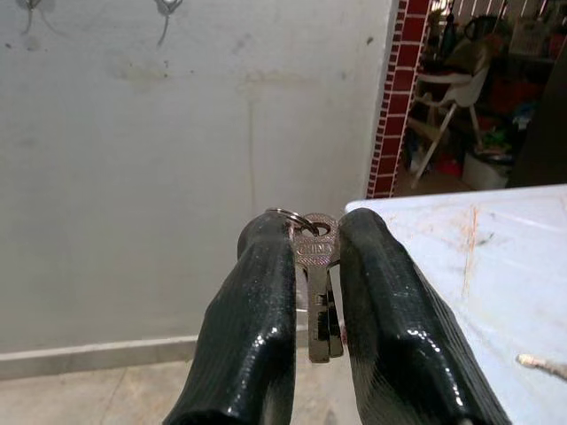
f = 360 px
How far away from the viewer does point x=250, y=208 sit? [millimetres] Leave out the unit.
907

Give me the difference in range between point x=240, y=165 and point x=471, y=204, the first being farther. [millimetres] Leave out the unit.
376

Is point x=509, y=243 nearer the camera than point x=382, y=52, or is it the reverse?
point x=509, y=243

dist point x=382, y=52 to point x=34, y=56? [millimetres] Leave out the unit.
702

Need depth of point x=34, y=56 from the camera. [millimetres] Leave out the unit.
687

Point x=548, y=394 — depth? [millimetres] Leave out the unit.
242

I need the actual distance from point x=240, y=165 to point x=509, y=243, not the on-screen one. [millimetres] Leave out the unit.
593

